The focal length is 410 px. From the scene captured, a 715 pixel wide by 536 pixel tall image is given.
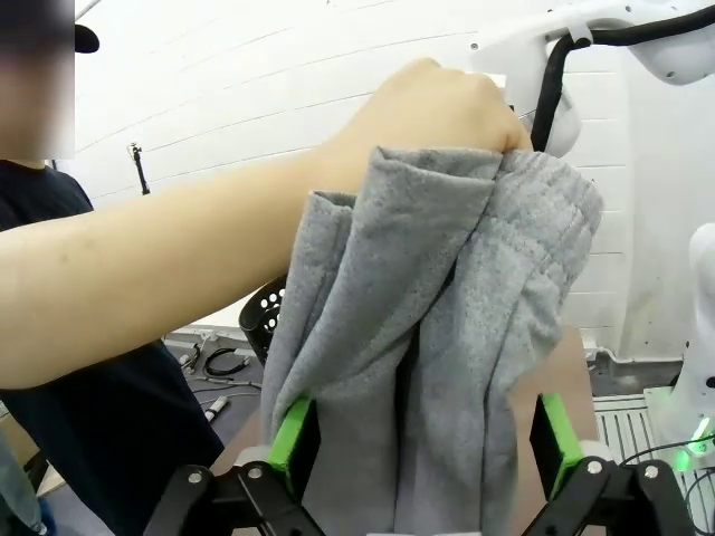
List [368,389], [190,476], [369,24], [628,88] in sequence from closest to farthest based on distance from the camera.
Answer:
1. [190,476]
2. [368,389]
3. [628,88]
4. [369,24]

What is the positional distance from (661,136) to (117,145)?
3073mm

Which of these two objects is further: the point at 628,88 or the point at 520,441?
the point at 628,88

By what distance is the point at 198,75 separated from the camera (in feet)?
6.252

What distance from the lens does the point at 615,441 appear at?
0.613 meters

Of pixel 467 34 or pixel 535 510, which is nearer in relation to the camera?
pixel 535 510

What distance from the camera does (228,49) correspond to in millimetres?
1798

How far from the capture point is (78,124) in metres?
2.323

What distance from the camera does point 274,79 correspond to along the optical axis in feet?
5.904

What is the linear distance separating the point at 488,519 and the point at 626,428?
73.0 cm

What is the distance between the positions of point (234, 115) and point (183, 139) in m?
0.388

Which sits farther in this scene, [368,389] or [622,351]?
[622,351]

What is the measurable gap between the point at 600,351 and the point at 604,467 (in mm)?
2140

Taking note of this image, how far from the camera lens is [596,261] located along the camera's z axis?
1661 millimetres

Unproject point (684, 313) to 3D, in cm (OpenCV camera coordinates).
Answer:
(165.4, 20.1, 155.3)

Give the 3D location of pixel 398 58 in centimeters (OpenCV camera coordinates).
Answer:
(18.3, -94.1, 159.4)

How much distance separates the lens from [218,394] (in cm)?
220.1

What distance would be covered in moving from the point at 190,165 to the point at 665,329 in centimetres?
274.4

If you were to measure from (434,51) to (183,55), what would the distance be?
4.480 feet

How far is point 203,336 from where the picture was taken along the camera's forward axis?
8.998 feet

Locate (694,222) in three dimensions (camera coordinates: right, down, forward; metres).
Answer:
(1.553, -0.233, 1.380)

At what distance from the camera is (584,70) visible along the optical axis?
53.64 inches

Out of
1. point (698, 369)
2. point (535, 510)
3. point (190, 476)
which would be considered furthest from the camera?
point (698, 369)
